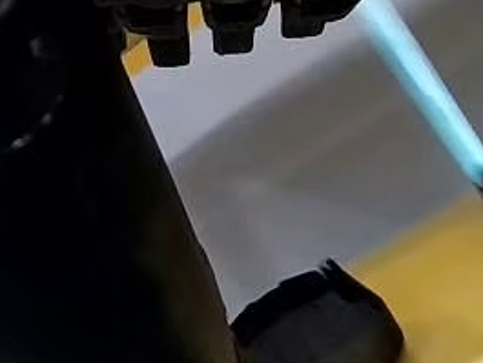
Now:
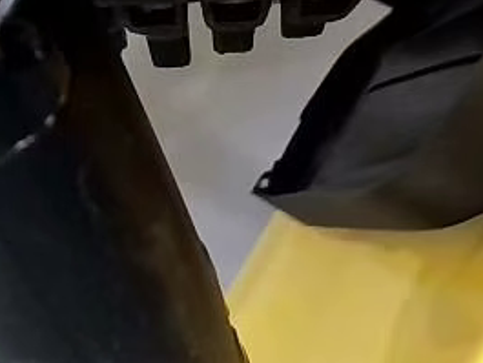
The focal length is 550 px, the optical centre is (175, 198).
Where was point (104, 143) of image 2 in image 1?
on the gripper
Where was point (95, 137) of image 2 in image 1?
on the gripper
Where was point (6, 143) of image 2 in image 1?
on the gripper
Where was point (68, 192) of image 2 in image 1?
on the gripper
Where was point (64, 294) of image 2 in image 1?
on the gripper
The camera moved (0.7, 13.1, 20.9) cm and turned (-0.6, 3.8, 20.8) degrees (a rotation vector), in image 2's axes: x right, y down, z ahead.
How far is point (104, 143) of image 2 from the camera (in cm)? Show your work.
Same point in image 1: it moves with the camera, so can't triangulate
Depth by eye ~ 5.5 cm
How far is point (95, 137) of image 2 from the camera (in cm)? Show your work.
Same point in image 1: it moves with the camera, so can't triangulate
Depth by eye ~ 5.5 cm
